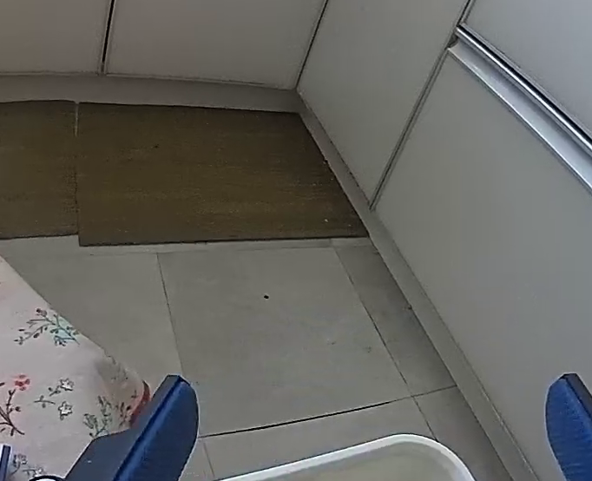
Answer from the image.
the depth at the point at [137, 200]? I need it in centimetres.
roughly 82.8 cm
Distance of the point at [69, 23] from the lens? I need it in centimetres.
roughly 82.3 cm
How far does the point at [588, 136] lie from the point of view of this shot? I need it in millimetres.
roughly 463 mm
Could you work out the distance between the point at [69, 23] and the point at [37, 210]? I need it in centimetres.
roughly 33.5 cm
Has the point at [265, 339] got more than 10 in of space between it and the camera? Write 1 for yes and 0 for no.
1
